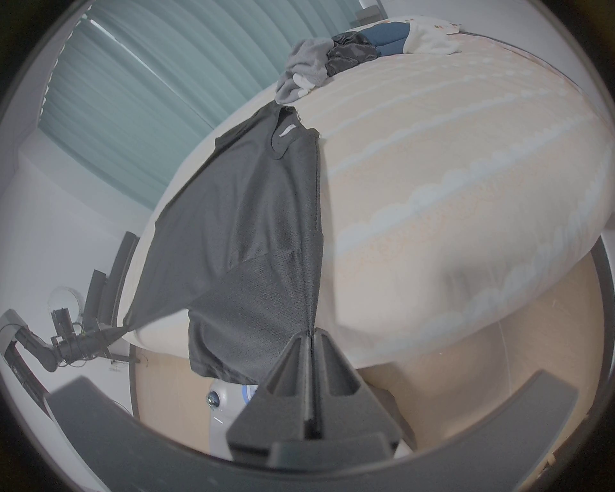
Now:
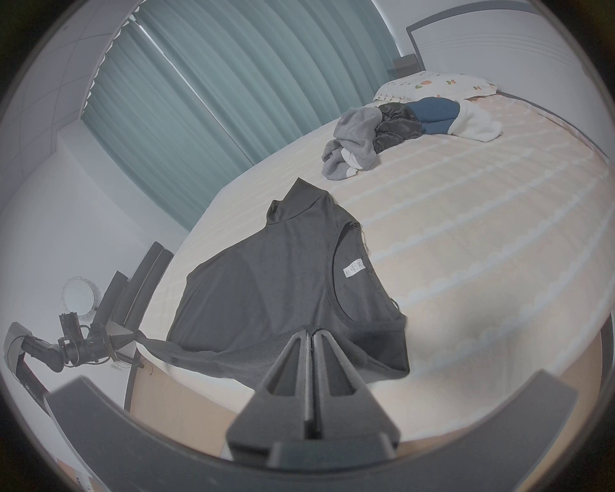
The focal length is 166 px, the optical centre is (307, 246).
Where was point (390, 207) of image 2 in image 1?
[340, 101]
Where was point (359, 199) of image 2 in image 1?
[309, 106]
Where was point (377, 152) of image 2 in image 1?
[330, 74]
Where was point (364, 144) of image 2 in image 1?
[314, 63]
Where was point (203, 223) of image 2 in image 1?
[167, 191]
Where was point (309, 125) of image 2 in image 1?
[269, 80]
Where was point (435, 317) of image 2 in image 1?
[401, 158]
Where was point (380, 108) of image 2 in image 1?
[332, 38]
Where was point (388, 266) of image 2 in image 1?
[337, 136]
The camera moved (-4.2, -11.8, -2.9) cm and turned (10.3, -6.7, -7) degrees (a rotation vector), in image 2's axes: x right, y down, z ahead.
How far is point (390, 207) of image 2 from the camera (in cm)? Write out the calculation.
In image 1: (340, 101)
Lens distortion: too large to triangulate
Depth by eye ≈ 27.5 cm
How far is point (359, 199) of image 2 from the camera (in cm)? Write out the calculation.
In image 1: (309, 106)
Lens distortion: too large to triangulate
Depth by eye ≈ 33.2 cm
